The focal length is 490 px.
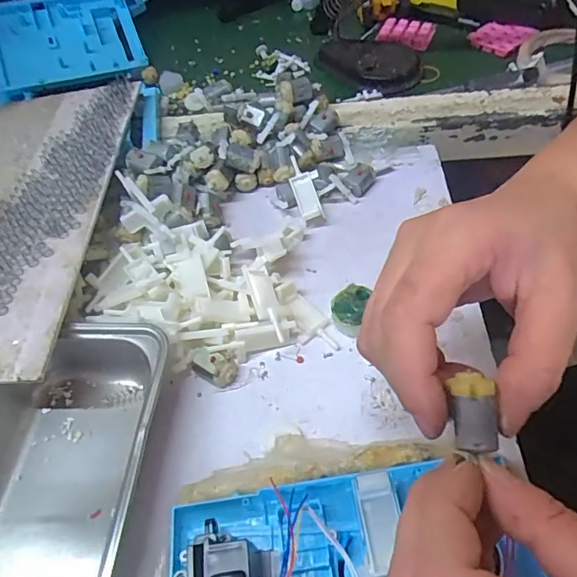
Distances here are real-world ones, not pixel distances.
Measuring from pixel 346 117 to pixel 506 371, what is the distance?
0.33 metres

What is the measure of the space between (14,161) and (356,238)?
0.955ft

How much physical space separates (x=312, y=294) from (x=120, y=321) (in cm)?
13.3

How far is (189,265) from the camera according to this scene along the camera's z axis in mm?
342

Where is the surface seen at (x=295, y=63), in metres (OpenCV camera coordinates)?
(0.007, -0.243, 0.520)

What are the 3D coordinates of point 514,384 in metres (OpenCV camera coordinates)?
(0.082, 0.035, 0.180)

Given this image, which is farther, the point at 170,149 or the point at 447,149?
the point at 447,149

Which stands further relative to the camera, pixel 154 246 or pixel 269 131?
pixel 269 131

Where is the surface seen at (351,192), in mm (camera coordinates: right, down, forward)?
(53, -80, 407)

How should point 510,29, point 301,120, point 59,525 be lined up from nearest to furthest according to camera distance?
point 59,525
point 301,120
point 510,29

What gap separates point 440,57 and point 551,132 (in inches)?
5.60

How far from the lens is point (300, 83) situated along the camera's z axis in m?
0.43

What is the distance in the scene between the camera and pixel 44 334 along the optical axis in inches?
11.75

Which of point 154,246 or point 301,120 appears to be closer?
point 154,246

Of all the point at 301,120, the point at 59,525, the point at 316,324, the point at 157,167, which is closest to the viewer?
the point at 59,525

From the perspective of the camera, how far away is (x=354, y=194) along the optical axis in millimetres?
407

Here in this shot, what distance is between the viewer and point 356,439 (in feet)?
0.97

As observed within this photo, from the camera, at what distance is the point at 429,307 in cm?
17.3

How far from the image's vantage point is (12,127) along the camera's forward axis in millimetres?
438

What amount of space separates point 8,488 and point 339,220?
0.29 meters

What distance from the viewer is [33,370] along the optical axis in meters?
0.28

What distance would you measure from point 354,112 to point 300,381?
0.27m

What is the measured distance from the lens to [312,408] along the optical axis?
0.31 m
